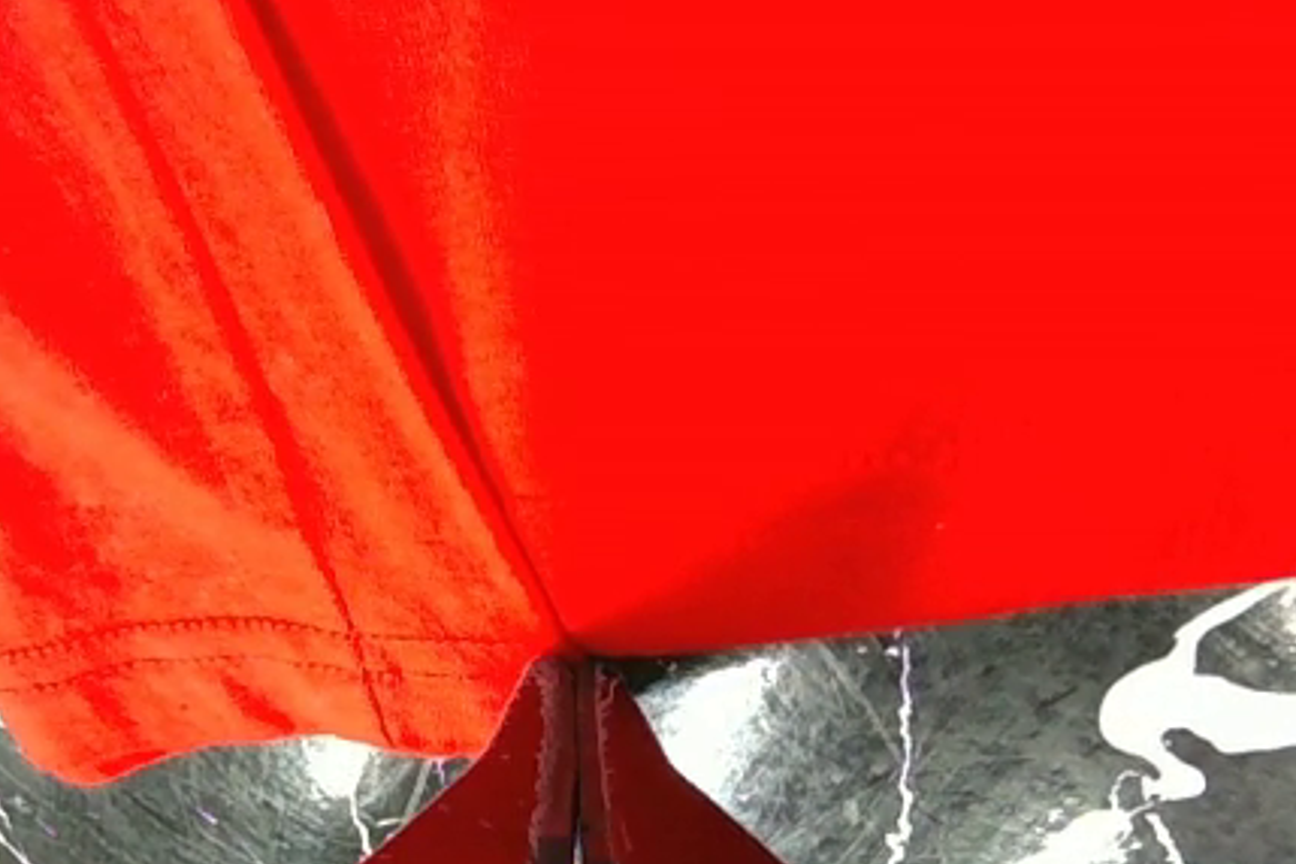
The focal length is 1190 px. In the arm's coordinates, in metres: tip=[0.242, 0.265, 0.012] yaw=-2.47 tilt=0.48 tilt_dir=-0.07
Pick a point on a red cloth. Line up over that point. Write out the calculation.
Red cloth: at (339, 258)
Going straight down, the gripper lands at: (578, 684)
Gap right in the picture ~ -0.025 m
Gap up in the picture ~ 0.054 m
Picture right, in the arm's axes = (cos(yaw), sin(yaw)) = (cos(-2.47), sin(-2.47)) = (-0.783, -0.622)
Picture up, in the arm's axes = (-sin(yaw), cos(yaw)) = (0.622, -0.783)
Move = gap right * picture right + gap up * picture up = -0.025 * (-0.783, -0.622) + 0.054 * (0.622, -0.783) = (0.053, -0.027) m
New position = tip + move = (0.242, 0.265) + (0.053, -0.027) = (0.295, 0.238) m
Distance to move = sqrt(0.053**2 + (-0.027)**2) = 0.059 m
Already lined up (within 0.02 m)? 0.059 >= 0.02, so no
